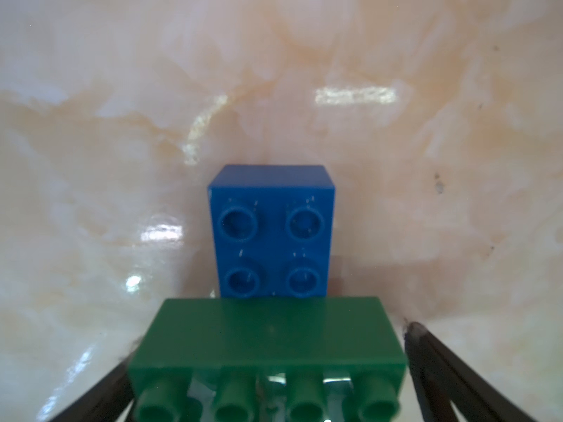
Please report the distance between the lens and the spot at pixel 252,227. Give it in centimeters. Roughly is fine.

6

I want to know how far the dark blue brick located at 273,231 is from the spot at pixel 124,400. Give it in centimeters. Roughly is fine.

7

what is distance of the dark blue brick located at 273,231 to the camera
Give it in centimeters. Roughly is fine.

7

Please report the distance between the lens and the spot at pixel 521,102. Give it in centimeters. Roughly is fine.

7

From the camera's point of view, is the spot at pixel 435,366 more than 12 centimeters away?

no

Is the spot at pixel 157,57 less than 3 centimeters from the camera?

no

